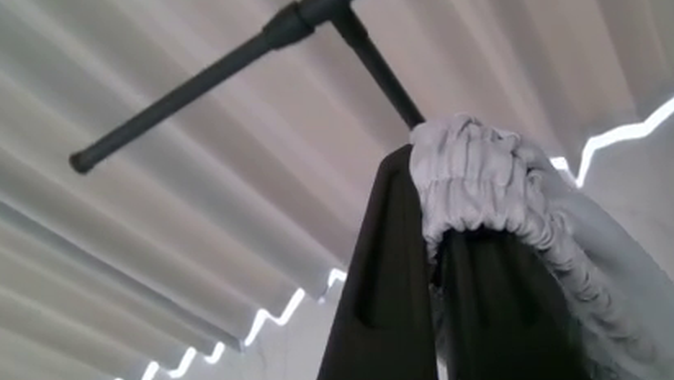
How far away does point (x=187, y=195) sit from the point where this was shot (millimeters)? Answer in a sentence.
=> Point (x=187, y=195) has a depth from the camera of 1539 millimeters.
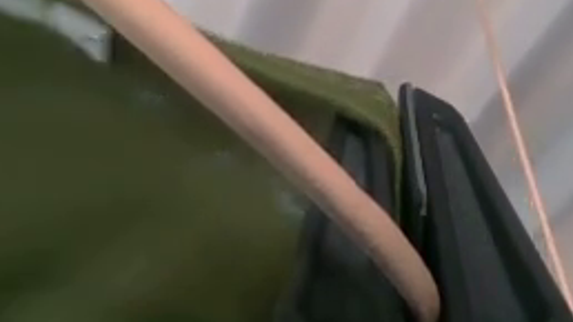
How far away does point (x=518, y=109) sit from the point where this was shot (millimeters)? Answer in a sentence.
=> Point (x=518, y=109) has a depth from the camera of 1069 millimeters.
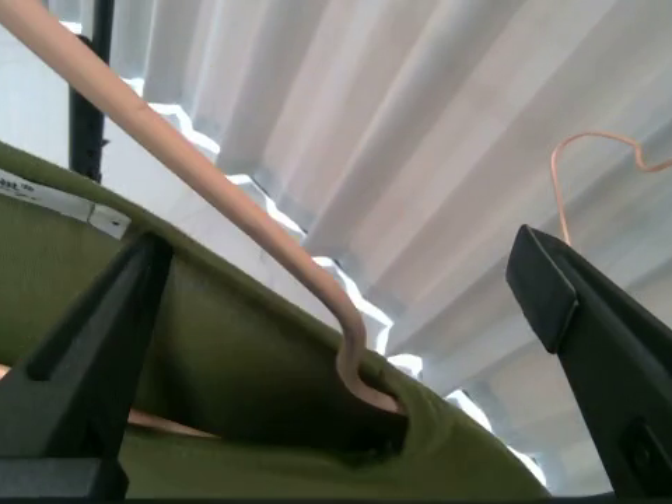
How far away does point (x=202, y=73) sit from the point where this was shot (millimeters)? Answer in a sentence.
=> Point (x=202, y=73) has a depth from the camera of 1444 millimeters.
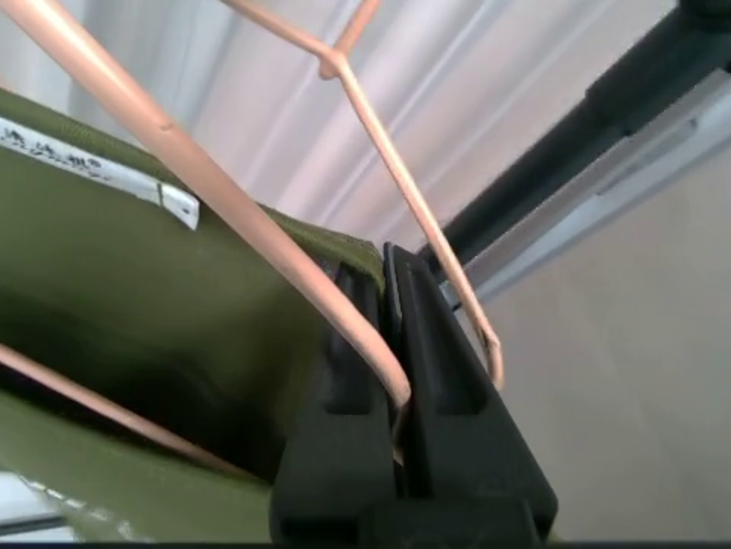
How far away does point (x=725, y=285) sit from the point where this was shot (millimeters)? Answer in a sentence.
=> Point (x=725, y=285) has a depth from the camera of 1055 millimeters.
